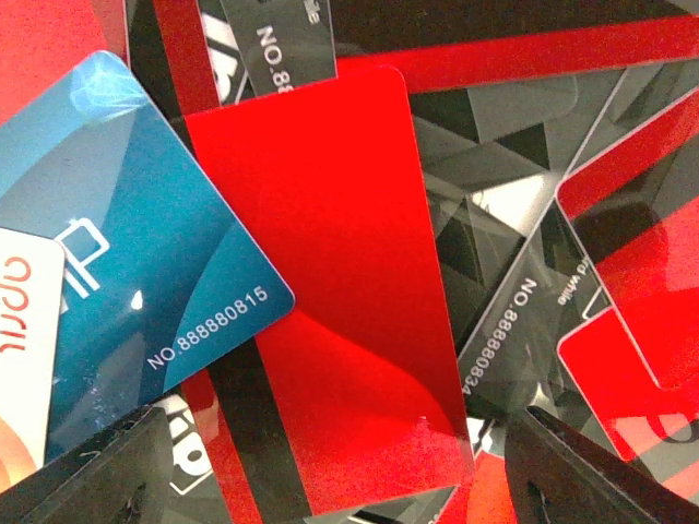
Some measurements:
After a 90-degree counterclockwise rotation of the image, is the blue card at (x=83, y=175) positioned above or below the red card at (x=334, y=431)?
Below.
If the blue card at (x=83, y=175) were turned to face the red card at (x=334, y=431), would it be facing to the left or right in the photo?
Right.
